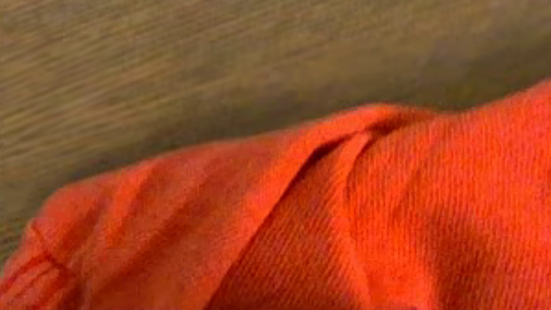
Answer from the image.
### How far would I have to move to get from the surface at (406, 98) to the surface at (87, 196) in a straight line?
The distance of the surface at (406, 98) from the surface at (87, 196) is about 0.064 m.

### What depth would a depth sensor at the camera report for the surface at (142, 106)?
The camera sees the surface at (142, 106) at a depth of 0.121 m.

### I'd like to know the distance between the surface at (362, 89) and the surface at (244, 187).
The surface at (362, 89) and the surface at (244, 187) sit about 0.041 m from each other.

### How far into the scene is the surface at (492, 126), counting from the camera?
From the look of it, the surface at (492, 126) is 0.100 m from the camera.

